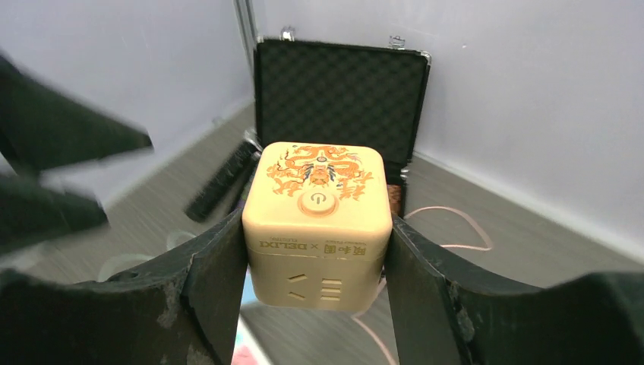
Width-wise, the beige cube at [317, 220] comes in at 55 mm.
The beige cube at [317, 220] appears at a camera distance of 119 mm.
